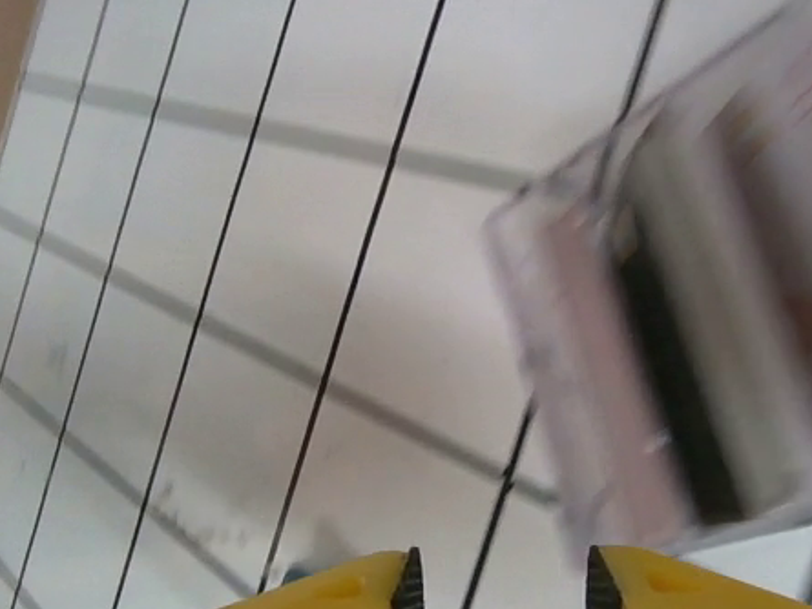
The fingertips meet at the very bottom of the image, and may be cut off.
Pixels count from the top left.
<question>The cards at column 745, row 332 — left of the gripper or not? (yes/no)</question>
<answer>No.</answer>
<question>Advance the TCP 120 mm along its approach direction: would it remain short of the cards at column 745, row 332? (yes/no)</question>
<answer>No.</answer>
